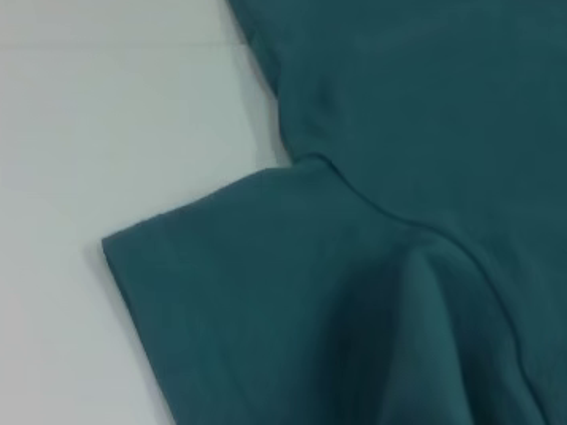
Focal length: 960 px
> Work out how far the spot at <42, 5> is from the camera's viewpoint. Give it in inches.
around 15.1 in
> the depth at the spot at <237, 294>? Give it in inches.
around 11.2 in
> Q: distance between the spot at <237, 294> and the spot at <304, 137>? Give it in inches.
around 3.2 in
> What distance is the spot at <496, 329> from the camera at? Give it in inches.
around 11.5 in
